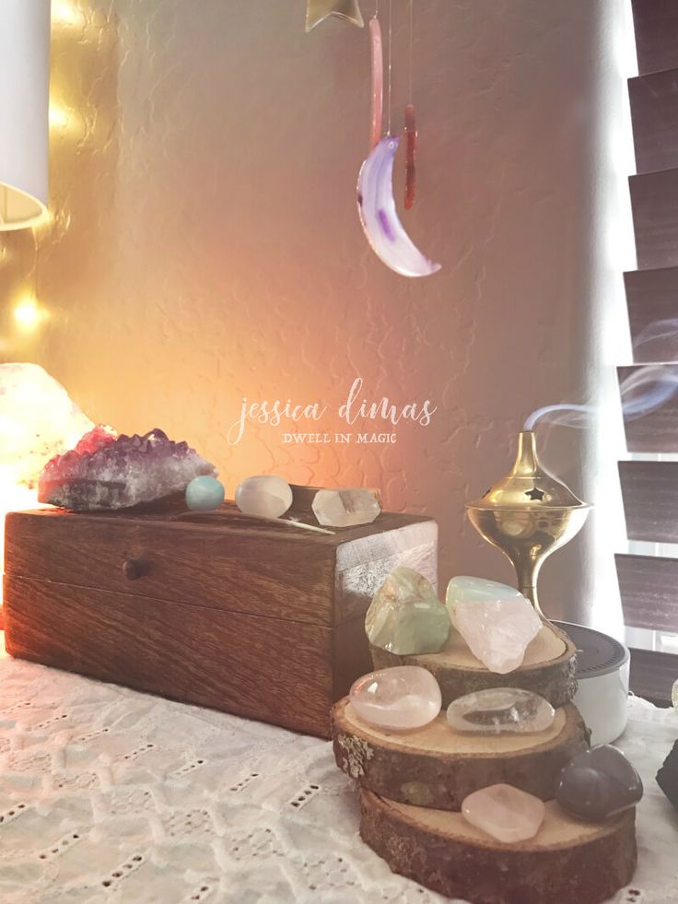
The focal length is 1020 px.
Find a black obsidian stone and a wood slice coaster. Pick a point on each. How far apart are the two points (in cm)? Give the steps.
Black obsidian stone: at (599, 784), depth ≈ 32.7 cm
Wood slice coaster: at (453, 757), depth ≈ 34.0 cm
Difference across the image ≈ 4.5 cm
Depth difference = 34.0 - 32.7 = 1.3 cm
Distance = sqrt(difference across the image^2 + depth difference^2) = sqrt(4.5^2 + 1.3^2) = 4.7 cm
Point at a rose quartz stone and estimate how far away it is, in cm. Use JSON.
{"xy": [397, 698], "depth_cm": 35.9}
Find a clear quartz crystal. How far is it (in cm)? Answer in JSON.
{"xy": [500, 712], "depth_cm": 35.0}
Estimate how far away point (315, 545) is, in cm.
43.9
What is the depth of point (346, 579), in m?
0.443
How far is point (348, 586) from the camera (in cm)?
44.4
